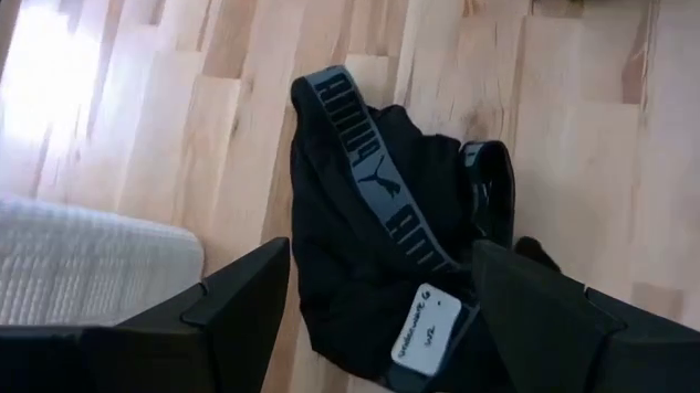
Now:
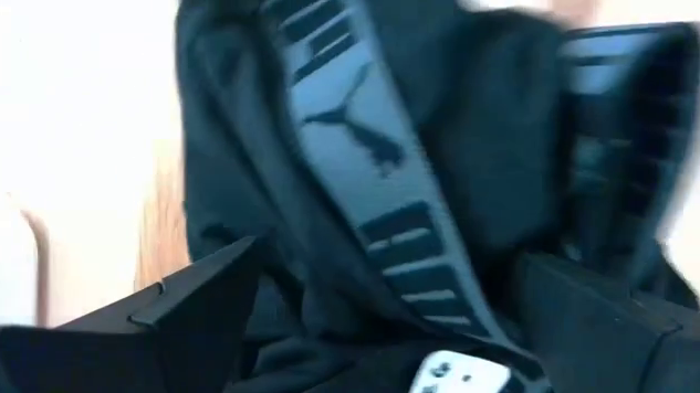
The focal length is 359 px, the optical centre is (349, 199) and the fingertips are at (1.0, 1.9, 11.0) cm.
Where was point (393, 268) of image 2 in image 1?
[401, 240]
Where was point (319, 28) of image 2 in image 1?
[363, 144]
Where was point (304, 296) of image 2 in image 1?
[355, 266]
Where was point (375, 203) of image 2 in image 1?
[390, 210]
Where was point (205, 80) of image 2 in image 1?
[311, 168]
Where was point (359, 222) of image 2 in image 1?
[385, 221]
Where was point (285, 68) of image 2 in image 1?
[349, 161]
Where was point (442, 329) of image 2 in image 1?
[424, 267]
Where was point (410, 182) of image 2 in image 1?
[403, 198]
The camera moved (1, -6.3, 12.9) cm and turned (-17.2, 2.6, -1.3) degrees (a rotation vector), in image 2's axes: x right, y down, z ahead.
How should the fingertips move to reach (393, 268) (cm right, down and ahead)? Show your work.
In image 1: (401, 240)
Lens distortion: small
Without the rotation = (401, 240) rotated by (17.2, -2.6, 1.3) degrees = (385, 132)
Shift in y = 132 - 268 = -136 px
Pixels from centre = 132 - 199 = -67 px
Depth = (focal length * move down - pixels from centre * move ahead) / shift = (359 * (-6.3) - (-67) * 12.9) / (-136) = (-2261.7 - (-864.3)) / (-136) = -1397.4 / (-136) = 10.3 cm
Right of the camera = (x - centre x) * depth / focal length = (393 - 349) * 10.3 / 359 = 1.3 cm
Down from the camera = (y - centre y) * depth / focal length = (268 - 199) * 10.3 / 359 = 2.0 cm
Offset = (right, down, depth) - fingertips = (1.3, 2.0, 10.3) - (1.0, 1.9, 11.0) = (0.3, 0.1, -0.7) cm
Would the fingertips close on that exact spot? yes
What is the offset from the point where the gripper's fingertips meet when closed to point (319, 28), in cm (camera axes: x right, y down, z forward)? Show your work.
In image 1: (363, 144)
Lens distortion: small
Without the rotation = (363, 144) rotated by (17.2, -2.6, 1.3) degrees = (350, 25)
Shift in x = 350 - 319 = 31 px
Pixels from centre = 350 - 349 = 1 px
Depth = (focal length * move right - pixels from centre * move ahead) / shift = (359 * 1 - 1 * 12.9) / 31 = (359 - 12.9) / 31 = 346.1 / 31 = 11.2 cm
Right of the camera = (x - centre x) * depth / focal length = (319 - 349) * 11.2 / 359 = -0.9 cm
Down from the camera = (y - centre y) * depth / focal length = (28 - 199) * 11.2 / 359 = -5.3 cm
Offset = (right, down, depth) - fingertips = (-0.9, -5.3, 11.2) - (1.0, 1.9, 11.0) = (-1.9, -7.2, 0.2) cm
Would the fingertips close on that exact spot? no
